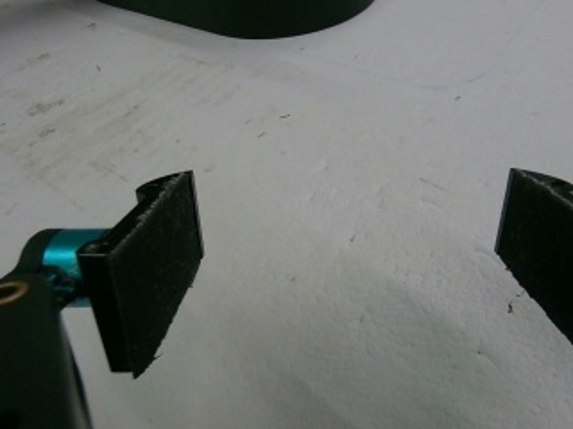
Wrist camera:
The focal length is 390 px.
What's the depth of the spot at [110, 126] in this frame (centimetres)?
22.7
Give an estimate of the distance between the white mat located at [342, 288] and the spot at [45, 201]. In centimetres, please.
14.8
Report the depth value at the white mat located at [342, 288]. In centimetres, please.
13.6
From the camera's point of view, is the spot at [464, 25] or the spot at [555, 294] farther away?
spot at [464, 25]
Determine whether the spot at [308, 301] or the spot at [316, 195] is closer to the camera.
spot at [308, 301]
